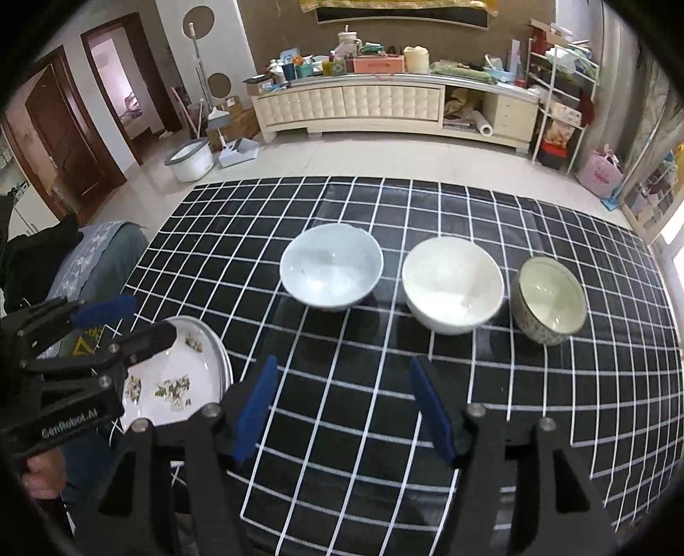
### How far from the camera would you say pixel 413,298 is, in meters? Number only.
0.244

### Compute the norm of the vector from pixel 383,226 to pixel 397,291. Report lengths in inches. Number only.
4.4

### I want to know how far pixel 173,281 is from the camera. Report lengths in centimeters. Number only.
37.8

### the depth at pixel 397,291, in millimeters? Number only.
315

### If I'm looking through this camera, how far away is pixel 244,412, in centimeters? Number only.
7.7

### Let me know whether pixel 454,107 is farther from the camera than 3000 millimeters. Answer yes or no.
No.

